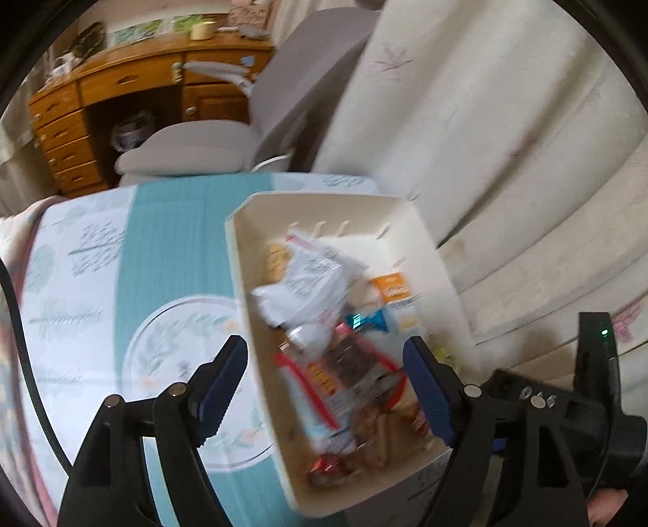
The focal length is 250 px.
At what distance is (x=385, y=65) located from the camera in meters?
0.261

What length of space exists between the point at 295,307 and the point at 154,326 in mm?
178

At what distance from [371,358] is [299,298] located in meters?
0.088

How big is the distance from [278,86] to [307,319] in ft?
1.854

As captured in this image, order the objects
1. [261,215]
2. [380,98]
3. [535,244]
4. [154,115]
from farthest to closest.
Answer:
[154,115]
[380,98]
[261,215]
[535,244]

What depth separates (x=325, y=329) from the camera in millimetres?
224

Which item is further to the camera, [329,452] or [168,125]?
[168,125]

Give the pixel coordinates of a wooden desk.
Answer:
(122, 106)

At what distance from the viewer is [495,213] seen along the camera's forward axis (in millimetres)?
232

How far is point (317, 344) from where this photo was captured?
22.2cm

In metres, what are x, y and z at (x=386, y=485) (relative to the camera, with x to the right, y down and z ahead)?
(0.058, 0.191, 0.162)

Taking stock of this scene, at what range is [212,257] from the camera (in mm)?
304

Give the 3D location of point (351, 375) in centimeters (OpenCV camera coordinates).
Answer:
(2.5, 8.9, 20.9)

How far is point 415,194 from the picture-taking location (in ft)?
1.240

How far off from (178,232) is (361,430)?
32.8 centimetres

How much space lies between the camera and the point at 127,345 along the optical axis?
0.220 meters

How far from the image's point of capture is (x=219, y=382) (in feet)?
0.262

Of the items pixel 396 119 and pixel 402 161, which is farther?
pixel 402 161
